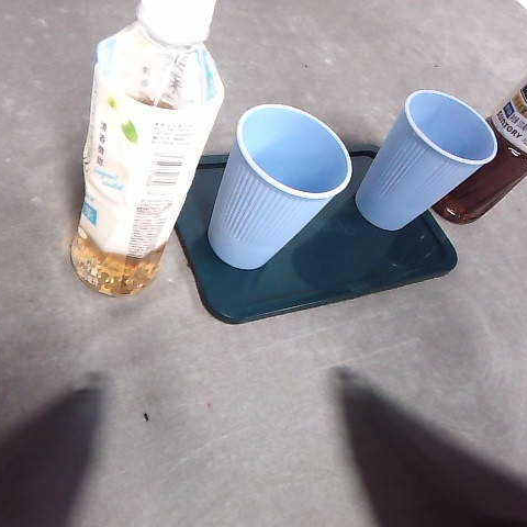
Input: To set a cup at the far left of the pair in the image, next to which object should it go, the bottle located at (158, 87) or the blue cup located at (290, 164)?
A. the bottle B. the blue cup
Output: A. the bottle
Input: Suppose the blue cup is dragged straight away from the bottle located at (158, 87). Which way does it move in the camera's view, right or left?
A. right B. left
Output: A. right
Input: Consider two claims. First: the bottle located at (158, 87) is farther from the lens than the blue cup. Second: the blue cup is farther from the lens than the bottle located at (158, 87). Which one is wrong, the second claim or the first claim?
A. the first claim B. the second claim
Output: A. the first claim
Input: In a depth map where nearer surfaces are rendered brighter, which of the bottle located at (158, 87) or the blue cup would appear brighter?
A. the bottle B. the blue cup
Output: A. the bottle
